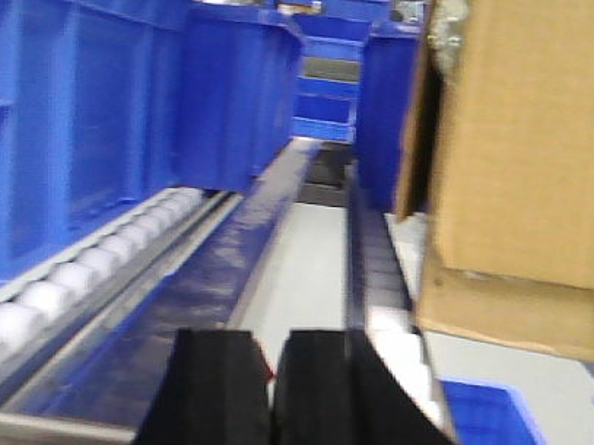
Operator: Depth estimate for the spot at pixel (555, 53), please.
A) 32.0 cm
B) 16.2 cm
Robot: A
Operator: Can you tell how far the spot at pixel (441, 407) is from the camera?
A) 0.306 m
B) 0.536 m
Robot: A
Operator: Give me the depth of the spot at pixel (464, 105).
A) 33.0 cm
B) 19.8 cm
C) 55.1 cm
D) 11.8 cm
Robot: A
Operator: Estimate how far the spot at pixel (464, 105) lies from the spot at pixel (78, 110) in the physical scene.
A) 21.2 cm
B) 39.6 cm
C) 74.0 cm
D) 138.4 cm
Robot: A
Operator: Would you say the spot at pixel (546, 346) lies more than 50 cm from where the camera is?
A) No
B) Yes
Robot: A
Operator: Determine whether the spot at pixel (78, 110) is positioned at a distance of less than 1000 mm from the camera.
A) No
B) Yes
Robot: B
